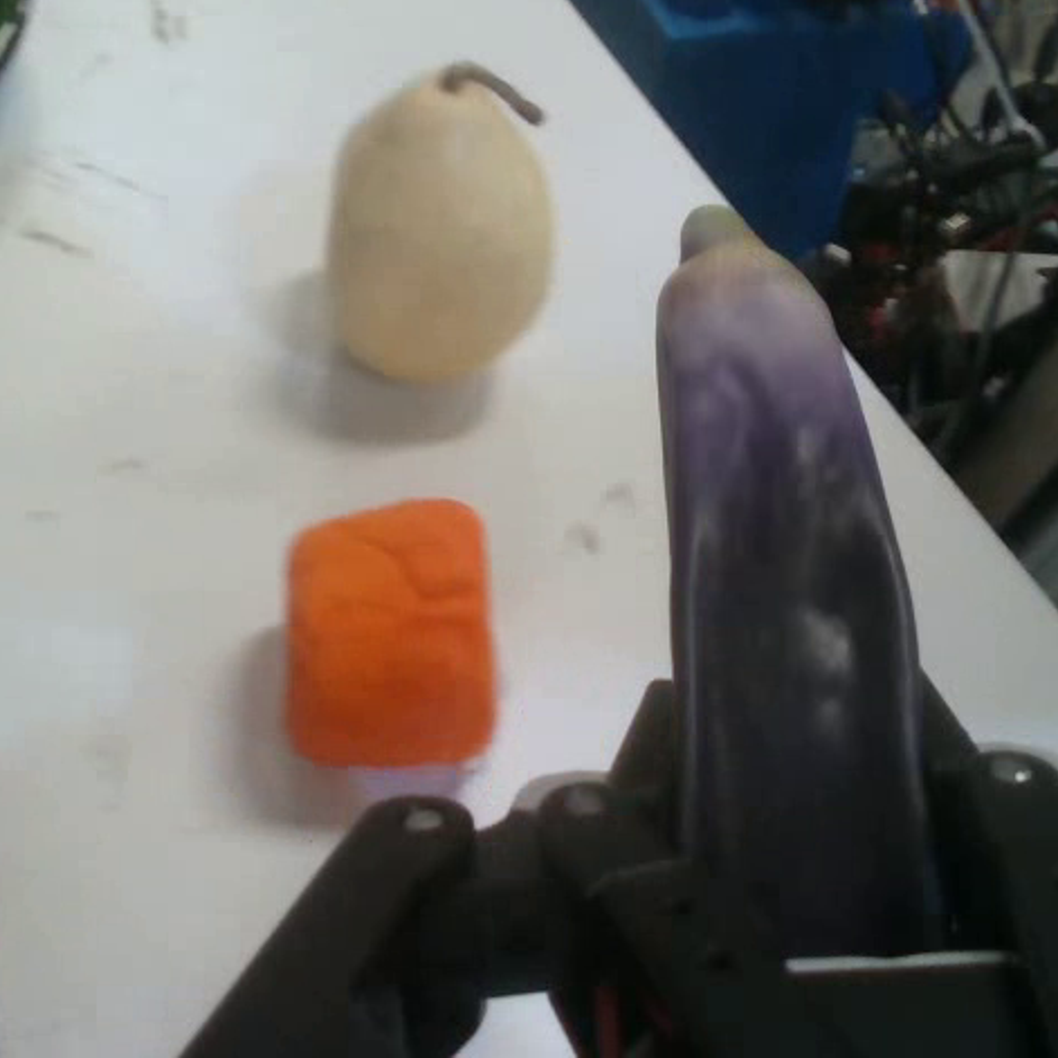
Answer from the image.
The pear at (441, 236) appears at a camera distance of 0.352 metres.
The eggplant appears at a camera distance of 0.160 metres.
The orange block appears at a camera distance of 0.300 metres.
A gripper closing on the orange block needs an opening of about 0.044 metres.
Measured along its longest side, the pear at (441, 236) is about 0.084 metres.
